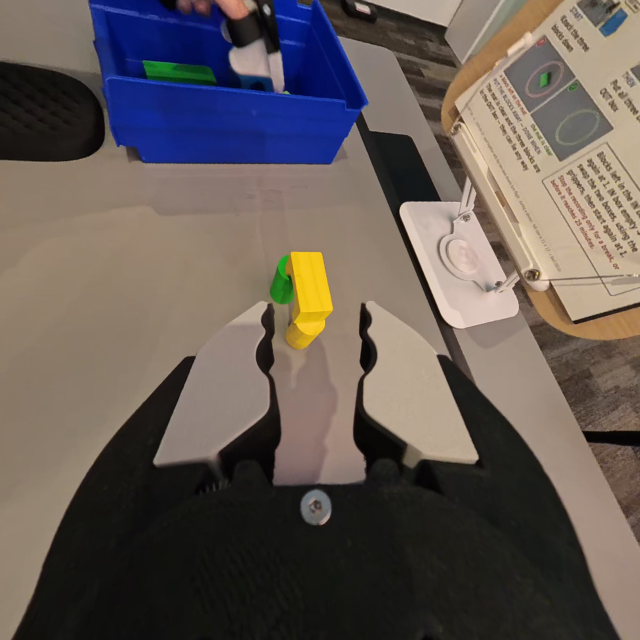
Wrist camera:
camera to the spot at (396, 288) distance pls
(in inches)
I'd say 15.2 in.
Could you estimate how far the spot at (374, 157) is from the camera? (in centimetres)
Estimated at 46.9 cm.
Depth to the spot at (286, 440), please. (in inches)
I'd say 10.8 in.
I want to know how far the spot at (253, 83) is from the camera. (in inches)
Estimated at 13.7 in.
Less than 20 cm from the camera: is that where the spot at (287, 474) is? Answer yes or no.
No
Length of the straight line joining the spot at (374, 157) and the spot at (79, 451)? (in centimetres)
55.0 cm or so.
